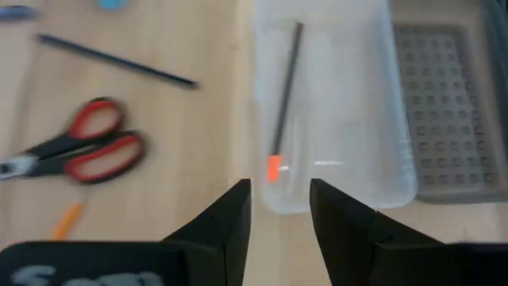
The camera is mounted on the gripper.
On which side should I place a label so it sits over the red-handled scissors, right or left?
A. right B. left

B

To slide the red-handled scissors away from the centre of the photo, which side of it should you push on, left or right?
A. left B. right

B

